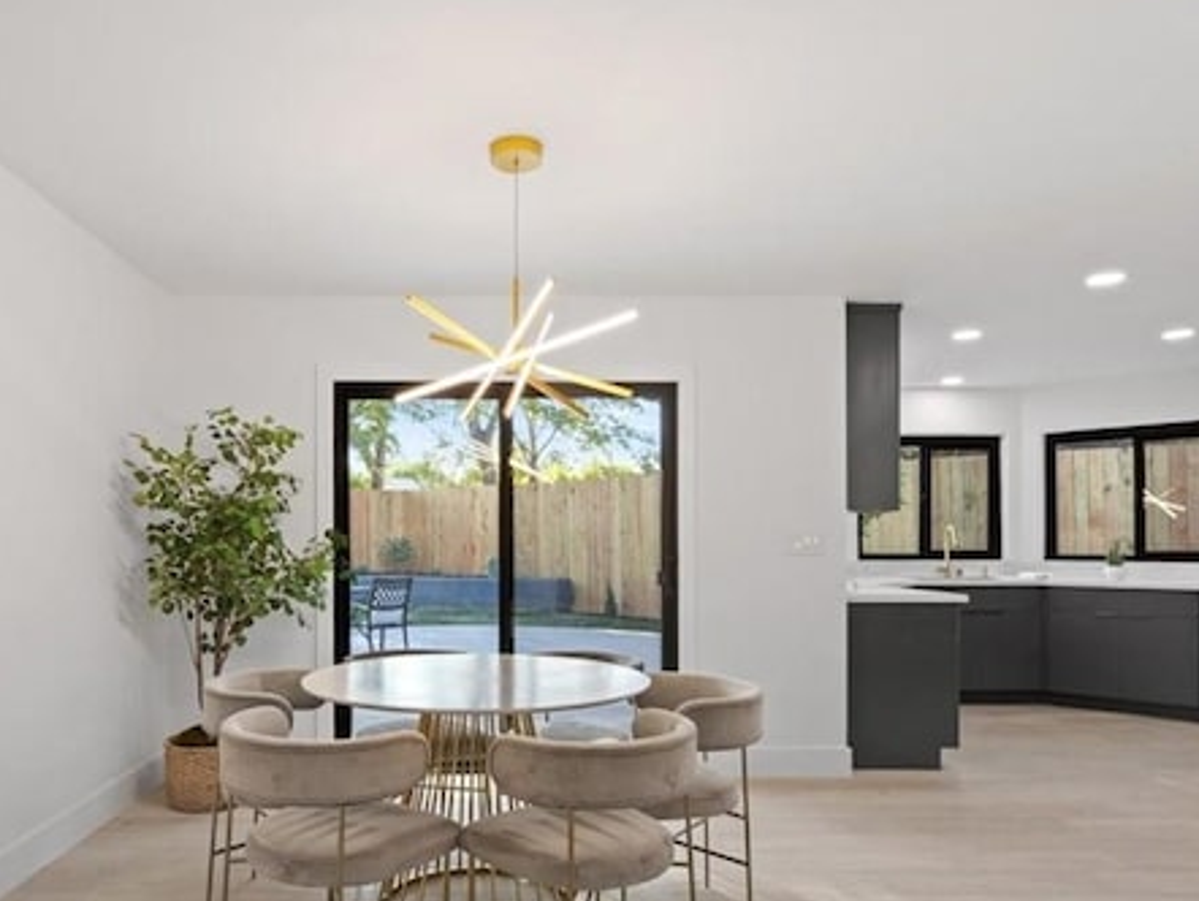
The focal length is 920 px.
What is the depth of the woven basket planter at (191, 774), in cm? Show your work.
Edges: (193, 725), (193, 813)
Physical span ≈ 39.9 cm
Apparent span = 813 − 725 = 88 px
Distance = focal length × physical span / apparent span = 920 × 39.9 / 88 = 417.1 cm
